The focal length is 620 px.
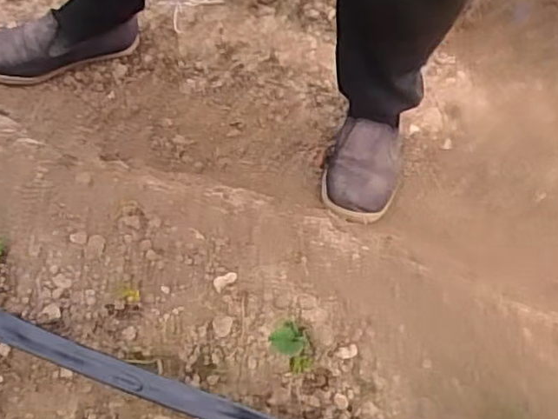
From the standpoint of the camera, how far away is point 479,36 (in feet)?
3.959

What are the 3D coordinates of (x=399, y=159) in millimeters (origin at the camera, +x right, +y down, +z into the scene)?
(197, -80, 1074)

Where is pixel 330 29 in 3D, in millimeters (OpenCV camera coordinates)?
(88, -326, 1179)

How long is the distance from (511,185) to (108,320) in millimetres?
759

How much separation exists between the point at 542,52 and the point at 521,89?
0.269 feet

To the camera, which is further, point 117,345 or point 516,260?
point 516,260

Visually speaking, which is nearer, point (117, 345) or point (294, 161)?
point (117, 345)

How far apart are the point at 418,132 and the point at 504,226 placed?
213mm

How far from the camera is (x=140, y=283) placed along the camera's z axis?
58.8 centimetres

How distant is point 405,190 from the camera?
1.042 meters

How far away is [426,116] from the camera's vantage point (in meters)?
1.120

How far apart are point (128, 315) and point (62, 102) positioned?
0.561 m

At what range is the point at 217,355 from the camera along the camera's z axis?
1.899ft

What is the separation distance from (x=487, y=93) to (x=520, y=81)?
0.204 ft

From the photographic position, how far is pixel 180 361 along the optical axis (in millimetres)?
570

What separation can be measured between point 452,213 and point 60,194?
647mm

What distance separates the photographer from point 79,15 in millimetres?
982

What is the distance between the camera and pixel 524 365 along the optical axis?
0.623m

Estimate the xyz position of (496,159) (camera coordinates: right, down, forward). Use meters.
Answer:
(0.363, -0.080, 1.101)

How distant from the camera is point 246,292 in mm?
605
